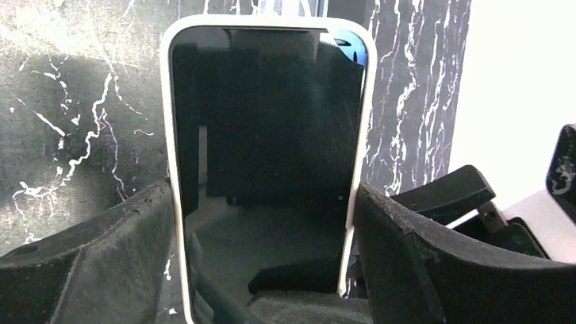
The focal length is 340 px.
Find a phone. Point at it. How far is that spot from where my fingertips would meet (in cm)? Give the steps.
Where the fingertips would meet: at (264, 188), depth ≈ 14.9 cm
Phone: at (267, 76), depth ≈ 12.1 cm
Ahead = object depth - fingertip depth = 12.1 - 14.9 = -2.8 cm
Right of the fingertips ≈ 0.2 cm
Down from the fingertips ≈ -4.3 cm
Total distance = sqrt(ahead^2 + right^2 + down^2) = sqrt((-2.8)^2 + 0.2^2 + (-4.3)^2) = 5.1 cm
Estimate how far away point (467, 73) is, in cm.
64.9
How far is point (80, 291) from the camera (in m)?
0.071
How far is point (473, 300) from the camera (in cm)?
6.0
